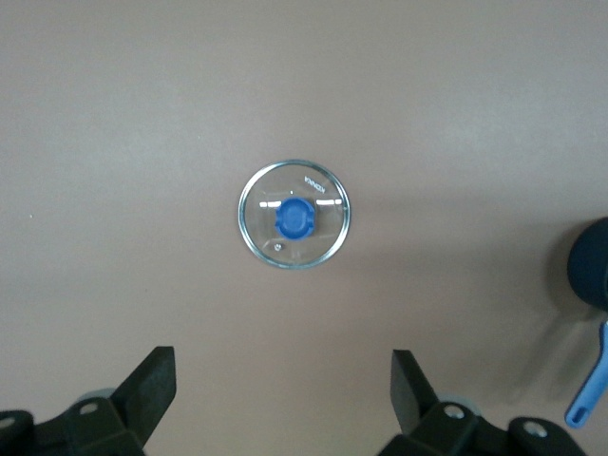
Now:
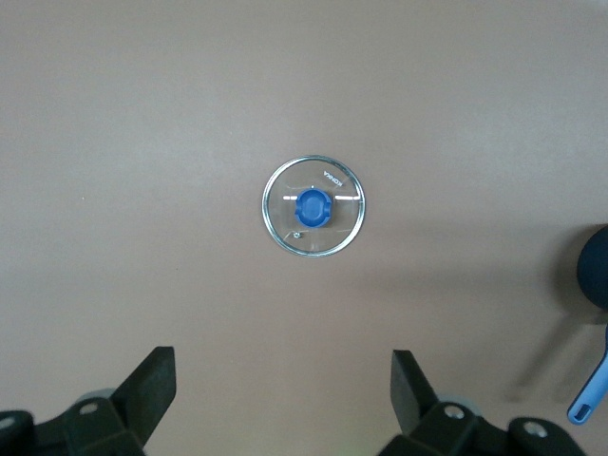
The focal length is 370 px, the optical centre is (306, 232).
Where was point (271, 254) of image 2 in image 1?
[250, 268]
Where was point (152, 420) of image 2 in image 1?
on the gripper
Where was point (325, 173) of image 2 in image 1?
[306, 178]
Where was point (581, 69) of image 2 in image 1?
[569, 60]
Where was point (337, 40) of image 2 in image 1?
[313, 31]
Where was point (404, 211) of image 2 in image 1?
[391, 215]
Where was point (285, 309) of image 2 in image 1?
[268, 326]
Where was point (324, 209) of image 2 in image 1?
[307, 219]
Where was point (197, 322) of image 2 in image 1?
[172, 346]
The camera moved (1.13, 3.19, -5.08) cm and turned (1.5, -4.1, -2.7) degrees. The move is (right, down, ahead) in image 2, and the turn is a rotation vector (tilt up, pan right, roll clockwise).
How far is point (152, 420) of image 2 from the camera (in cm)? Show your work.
In image 1: it moves with the camera, so can't triangulate
Depth: about 12.7 cm
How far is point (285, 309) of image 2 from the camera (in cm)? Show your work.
In image 1: (268, 326)
Lens distortion: small
Without the rotation = (268, 326) rotated by (-1.5, 4.1, 2.7) degrees = (290, 335)
Disparity in y = 335 - 309 = 26 px
Pixels from centre = 335 - 232 = 103 px
Depth = (focal length * move down - pixels from centre * move ahead) / disparity = (370 * 3.19 - 103 * (-5.08)) / 26 = (1180.3 - (-523.24)) / 26 = 1703.54 / 26 = 65.5 cm
